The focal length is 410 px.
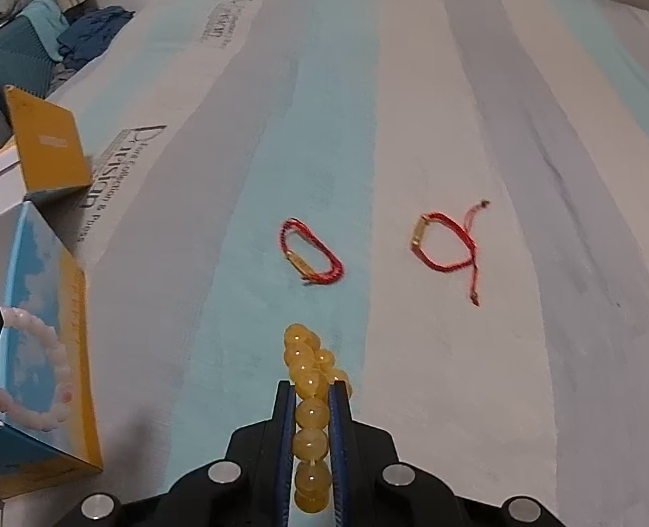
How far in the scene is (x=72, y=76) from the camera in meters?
0.895

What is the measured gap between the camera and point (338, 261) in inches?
13.77

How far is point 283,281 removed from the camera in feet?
1.160

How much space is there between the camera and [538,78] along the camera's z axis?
0.566 m

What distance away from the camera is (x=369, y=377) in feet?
0.956

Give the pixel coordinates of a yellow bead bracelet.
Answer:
(312,392)

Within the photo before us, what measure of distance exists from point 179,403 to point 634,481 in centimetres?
36.4

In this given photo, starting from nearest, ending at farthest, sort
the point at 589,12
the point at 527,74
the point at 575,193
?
the point at 575,193 < the point at 527,74 < the point at 589,12

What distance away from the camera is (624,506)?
0.643 ft

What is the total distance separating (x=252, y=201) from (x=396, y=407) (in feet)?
0.867

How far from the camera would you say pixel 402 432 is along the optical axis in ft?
0.861

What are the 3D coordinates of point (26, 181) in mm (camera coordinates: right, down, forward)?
(-282, -84, 307)

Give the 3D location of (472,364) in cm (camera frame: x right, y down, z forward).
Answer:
(11.2, 7.5, 28.6)

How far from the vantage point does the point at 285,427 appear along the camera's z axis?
0.092m

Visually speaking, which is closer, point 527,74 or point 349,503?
point 349,503

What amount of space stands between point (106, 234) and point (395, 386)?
36.2cm

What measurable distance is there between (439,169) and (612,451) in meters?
0.330

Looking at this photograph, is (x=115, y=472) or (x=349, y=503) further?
(x=115, y=472)
